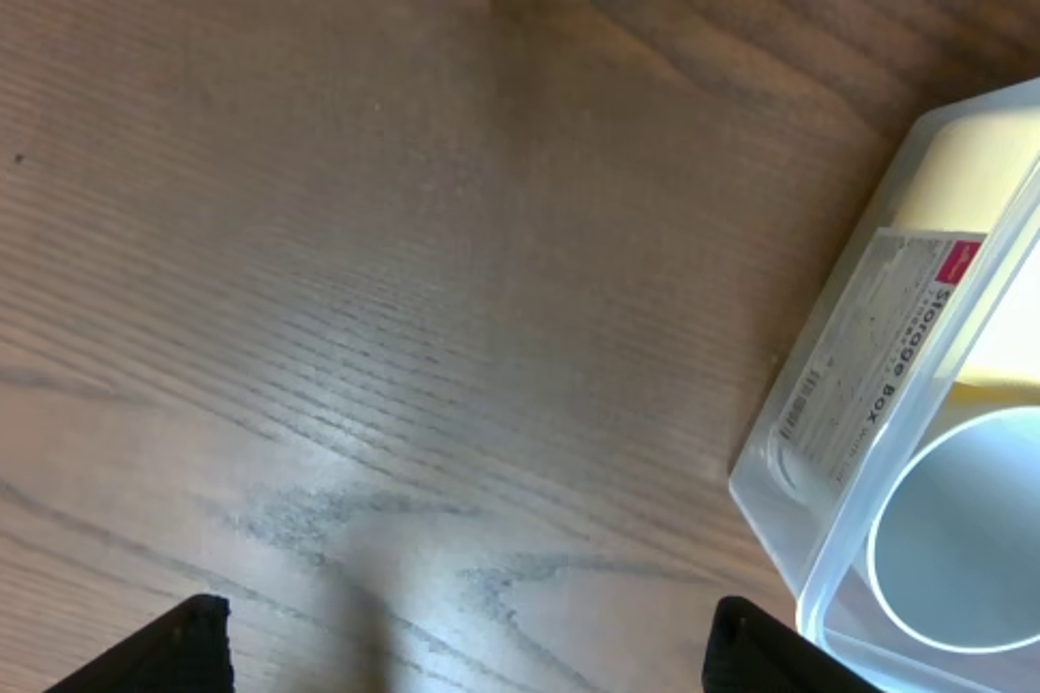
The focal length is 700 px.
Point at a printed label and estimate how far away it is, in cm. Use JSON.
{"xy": [912, 269], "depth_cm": 20.8}
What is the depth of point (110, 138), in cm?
25.4
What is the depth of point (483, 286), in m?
0.267
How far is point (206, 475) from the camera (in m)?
0.291
